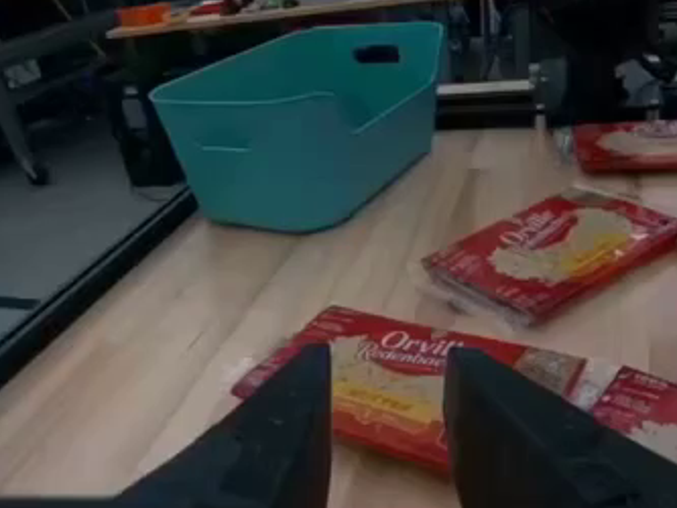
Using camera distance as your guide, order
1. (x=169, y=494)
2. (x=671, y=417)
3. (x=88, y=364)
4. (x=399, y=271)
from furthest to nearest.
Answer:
(x=399, y=271) → (x=88, y=364) → (x=671, y=417) → (x=169, y=494)

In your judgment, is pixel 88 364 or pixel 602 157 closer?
pixel 88 364

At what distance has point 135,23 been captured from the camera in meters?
3.040

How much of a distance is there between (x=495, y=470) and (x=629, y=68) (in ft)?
2.285

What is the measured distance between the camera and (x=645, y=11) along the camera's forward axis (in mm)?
612

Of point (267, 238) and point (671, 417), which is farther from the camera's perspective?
point (267, 238)

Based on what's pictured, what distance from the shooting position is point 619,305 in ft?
1.306

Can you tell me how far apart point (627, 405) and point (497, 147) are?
0.401 meters

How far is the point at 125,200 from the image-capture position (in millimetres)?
3033

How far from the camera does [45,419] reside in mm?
381

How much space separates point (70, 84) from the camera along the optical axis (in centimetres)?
373.3

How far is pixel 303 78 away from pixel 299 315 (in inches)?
14.50

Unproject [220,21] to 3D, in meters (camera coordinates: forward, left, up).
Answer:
(2.834, 0.507, 0.998)

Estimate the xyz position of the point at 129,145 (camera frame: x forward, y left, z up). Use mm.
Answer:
(3115, 990, 514)

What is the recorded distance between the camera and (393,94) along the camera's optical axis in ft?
2.318

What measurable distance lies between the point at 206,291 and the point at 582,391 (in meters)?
0.276

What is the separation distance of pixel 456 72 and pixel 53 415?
321.9 centimetres

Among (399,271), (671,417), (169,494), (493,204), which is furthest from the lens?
(493,204)

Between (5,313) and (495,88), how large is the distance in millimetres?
1994

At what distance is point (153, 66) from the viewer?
3.102 m

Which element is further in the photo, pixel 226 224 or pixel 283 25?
pixel 283 25

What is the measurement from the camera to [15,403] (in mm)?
397

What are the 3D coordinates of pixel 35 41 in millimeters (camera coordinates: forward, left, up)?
(3438, 1584, 1110)
